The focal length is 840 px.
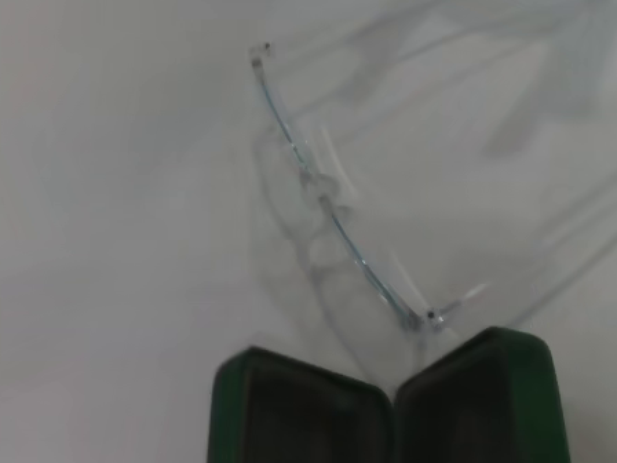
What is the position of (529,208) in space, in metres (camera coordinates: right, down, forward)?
(0.081, -0.008, 0.314)

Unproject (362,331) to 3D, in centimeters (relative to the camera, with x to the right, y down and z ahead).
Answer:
(2.0, 3.7, 30.9)

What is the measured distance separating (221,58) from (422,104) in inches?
4.21

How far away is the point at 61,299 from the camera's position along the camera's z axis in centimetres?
35.8

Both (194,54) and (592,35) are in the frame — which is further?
(194,54)

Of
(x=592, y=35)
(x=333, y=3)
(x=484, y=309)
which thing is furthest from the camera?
(x=333, y=3)

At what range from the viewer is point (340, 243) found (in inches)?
13.04

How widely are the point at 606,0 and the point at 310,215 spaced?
149mm

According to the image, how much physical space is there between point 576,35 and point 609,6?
0.019 m

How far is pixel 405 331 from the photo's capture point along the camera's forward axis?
304 mm

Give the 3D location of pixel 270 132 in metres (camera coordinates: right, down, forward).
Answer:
(-0.017, -0.044, 0.370)

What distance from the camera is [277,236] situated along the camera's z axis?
342 millimetres

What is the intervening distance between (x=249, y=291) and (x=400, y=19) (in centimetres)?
14.4

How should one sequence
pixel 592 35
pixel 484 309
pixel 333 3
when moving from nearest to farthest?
pixel 484 309
pixel 592 35
pixel 333 3

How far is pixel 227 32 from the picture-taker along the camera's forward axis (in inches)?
16.21

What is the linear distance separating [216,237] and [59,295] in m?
0.074

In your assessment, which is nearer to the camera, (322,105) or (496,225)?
(496,225)

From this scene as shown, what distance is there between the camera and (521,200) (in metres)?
0.317

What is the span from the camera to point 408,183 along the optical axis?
1.101 feet

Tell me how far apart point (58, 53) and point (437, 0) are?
20.0cm

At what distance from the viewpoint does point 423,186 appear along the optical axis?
1.092 feet

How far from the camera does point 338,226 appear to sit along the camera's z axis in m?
0.332

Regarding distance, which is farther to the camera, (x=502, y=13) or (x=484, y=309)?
(x=502, y=13)
